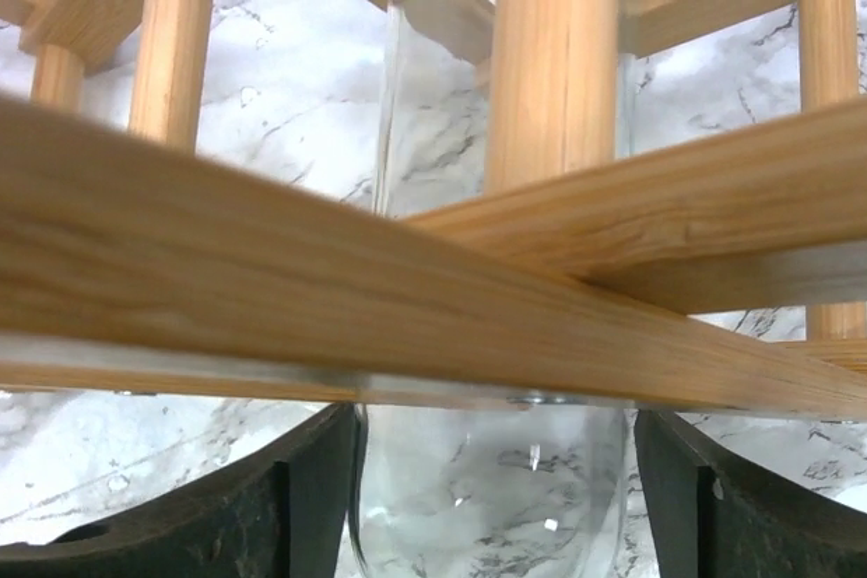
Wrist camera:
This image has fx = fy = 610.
Estimate the left/right move needed to align the gripper with the light-wood lattice wine rack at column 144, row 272.
=> 1.8 cm left
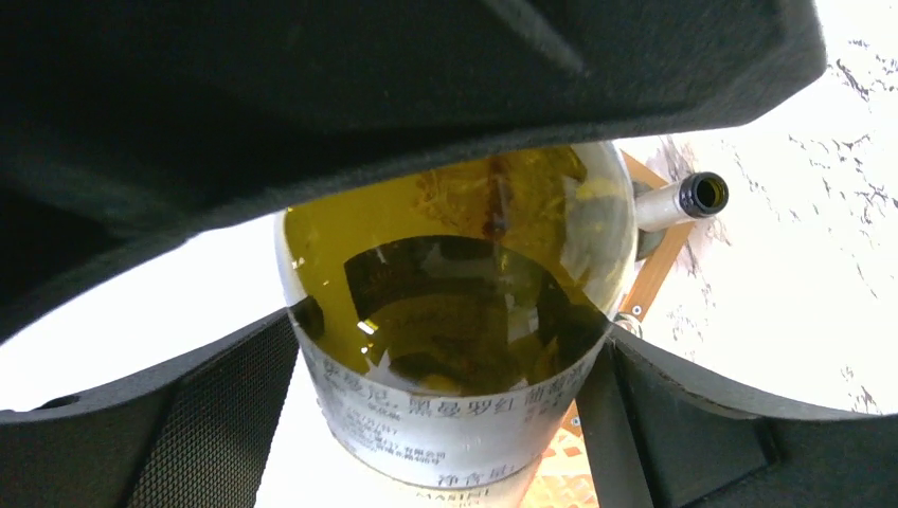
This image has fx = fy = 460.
Estimate the left/right move needed to align the gripper with the bottle at column 456, row 265.
=> 0.8 cm right
